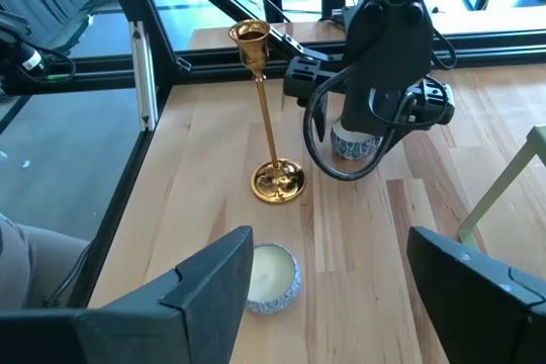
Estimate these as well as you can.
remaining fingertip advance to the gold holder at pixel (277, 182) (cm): 26.9
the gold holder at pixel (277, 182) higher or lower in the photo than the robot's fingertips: higher
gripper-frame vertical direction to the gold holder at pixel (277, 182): down
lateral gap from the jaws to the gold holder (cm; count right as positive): -4.5
